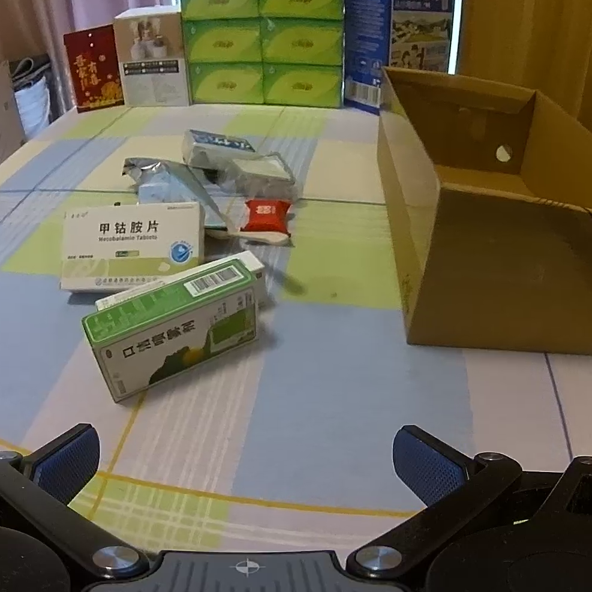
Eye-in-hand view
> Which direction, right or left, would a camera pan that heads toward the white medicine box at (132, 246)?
left
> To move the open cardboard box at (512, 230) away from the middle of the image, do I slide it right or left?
right
